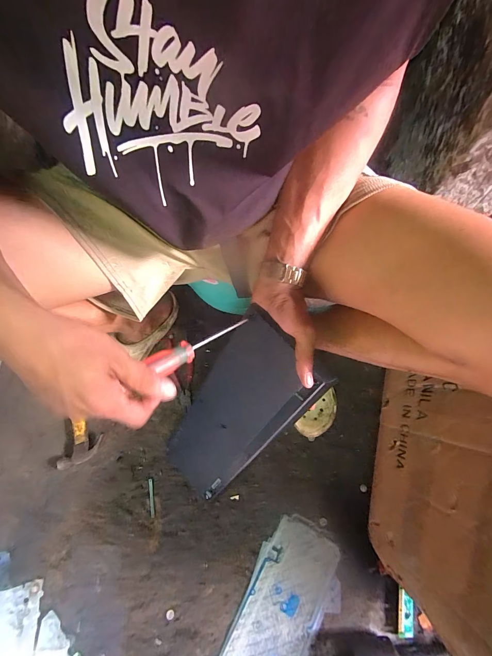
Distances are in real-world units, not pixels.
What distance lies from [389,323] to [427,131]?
0.408 meters

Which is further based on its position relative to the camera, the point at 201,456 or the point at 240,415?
the point at 201,456

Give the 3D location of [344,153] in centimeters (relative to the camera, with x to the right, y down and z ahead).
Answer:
(10.5, -18.6, 32.3)

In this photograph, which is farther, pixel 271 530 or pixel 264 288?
pixel 271 530

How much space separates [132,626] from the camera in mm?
549

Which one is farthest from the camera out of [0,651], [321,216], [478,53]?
[0,651]

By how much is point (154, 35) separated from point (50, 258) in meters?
0.260

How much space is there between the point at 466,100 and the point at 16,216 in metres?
0.584

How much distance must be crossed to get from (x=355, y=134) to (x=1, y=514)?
0.879 metres

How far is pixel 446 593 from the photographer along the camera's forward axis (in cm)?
30.4

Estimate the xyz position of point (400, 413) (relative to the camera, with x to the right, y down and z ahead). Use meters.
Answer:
(0.254, 0.141, 0.496)

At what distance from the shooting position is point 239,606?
1.794 feet

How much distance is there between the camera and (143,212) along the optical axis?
31.6 centimetres

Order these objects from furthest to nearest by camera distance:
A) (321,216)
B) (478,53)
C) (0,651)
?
(0,651) > (478,53) > (321,216)

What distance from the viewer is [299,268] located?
1.186 feet

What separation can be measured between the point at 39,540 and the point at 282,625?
19.06 inches

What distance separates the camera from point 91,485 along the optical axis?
62.5cm

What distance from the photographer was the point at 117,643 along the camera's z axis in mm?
544

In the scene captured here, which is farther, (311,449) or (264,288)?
(311,449)

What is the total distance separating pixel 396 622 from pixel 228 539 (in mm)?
316

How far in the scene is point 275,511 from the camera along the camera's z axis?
1.936ft

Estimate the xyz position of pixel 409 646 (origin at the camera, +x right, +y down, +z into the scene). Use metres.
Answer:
(0.278, 0.542, 0.514)

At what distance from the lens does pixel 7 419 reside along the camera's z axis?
0.661 meters
